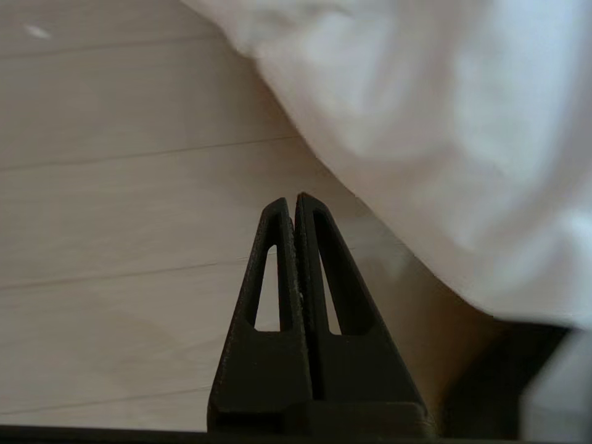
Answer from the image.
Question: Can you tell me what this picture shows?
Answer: A dark two-fingered gripper points over a pale plank floor, with white fabric draped at the upper right and a blurry dark shape at the lower right.

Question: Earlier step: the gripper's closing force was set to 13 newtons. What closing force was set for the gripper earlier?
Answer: 13 newtons

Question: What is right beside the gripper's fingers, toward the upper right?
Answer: A piece of white fabric is next to the gripper's fingers.

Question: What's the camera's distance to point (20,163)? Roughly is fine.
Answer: 63 centimetres

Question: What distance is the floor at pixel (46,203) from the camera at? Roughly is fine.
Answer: 63 centimetres

